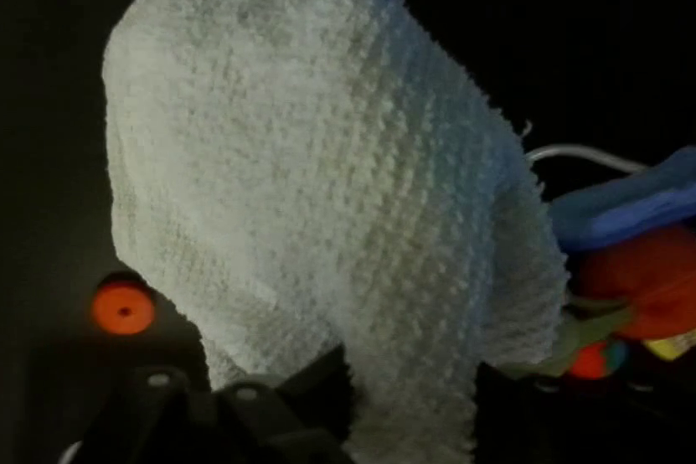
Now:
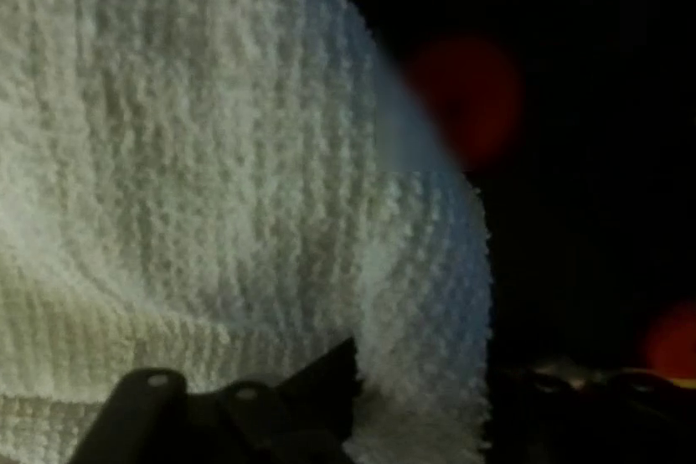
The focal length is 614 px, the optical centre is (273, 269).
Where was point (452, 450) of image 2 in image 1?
moved
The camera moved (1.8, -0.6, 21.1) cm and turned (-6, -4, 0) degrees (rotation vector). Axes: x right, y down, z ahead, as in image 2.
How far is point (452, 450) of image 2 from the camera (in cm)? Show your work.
Same point in image 1: it moved, so can't triangulate
Depth ≈ 13.7 cm
